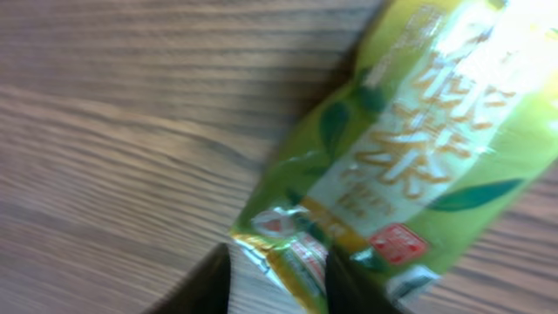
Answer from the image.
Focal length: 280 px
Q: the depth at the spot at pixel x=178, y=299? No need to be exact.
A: Roughly 6 centimetres.
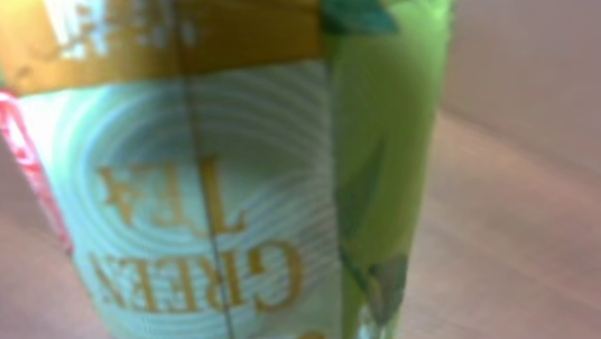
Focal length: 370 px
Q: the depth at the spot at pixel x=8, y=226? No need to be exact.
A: Roughly 37 centimetres.
